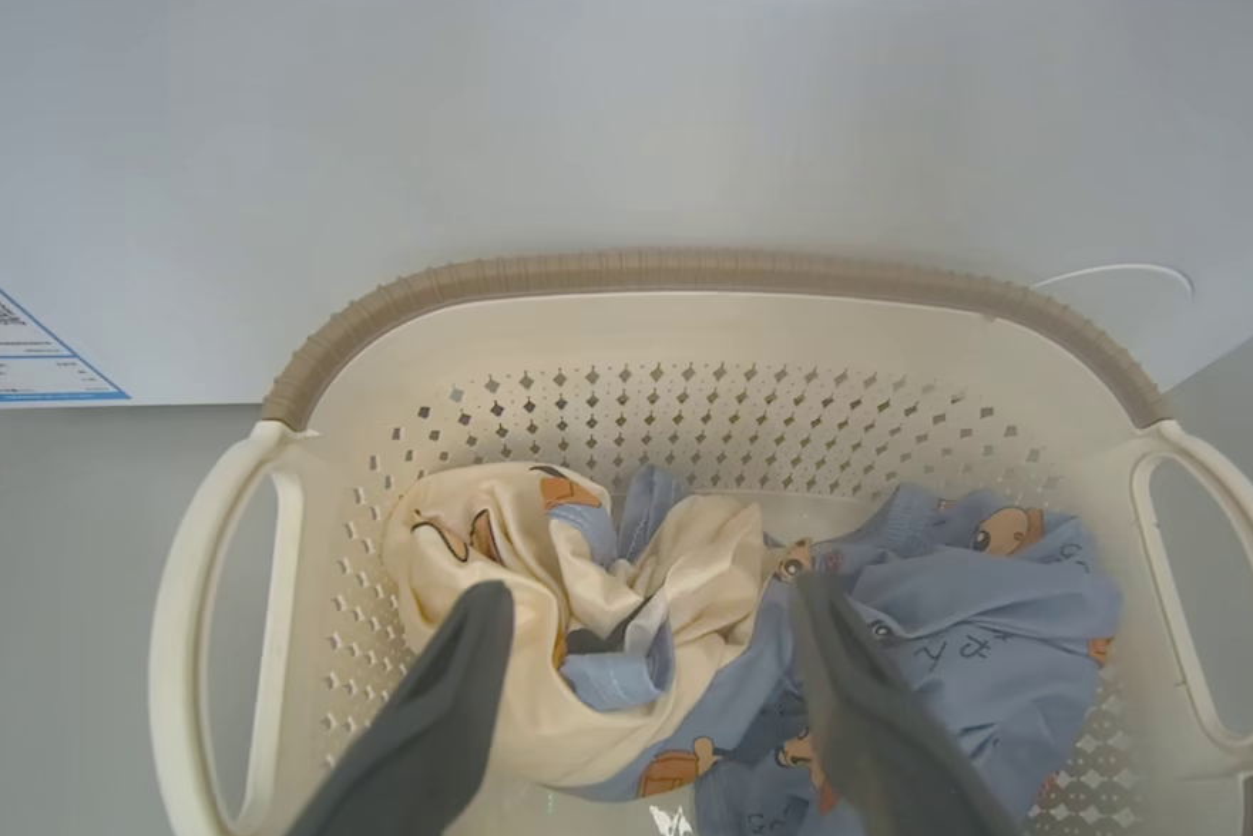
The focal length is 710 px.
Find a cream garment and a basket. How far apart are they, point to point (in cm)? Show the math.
Cream garment: at (473, 533), depth ≈ 23.7 cm
Basket: at (815, 380), depth ≈ 27.8 cm
Gap in the image plane ≈ 13.5 cm
Depth gap = 27.8 - 23.7 = 4.1 cm
Total distance = √(gap in the image plane² + depth gap²) = √(13.5² + 4.1²) = 14.1 cm
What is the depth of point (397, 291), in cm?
21.7
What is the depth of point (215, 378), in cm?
28.7
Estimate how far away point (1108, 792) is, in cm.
23.3
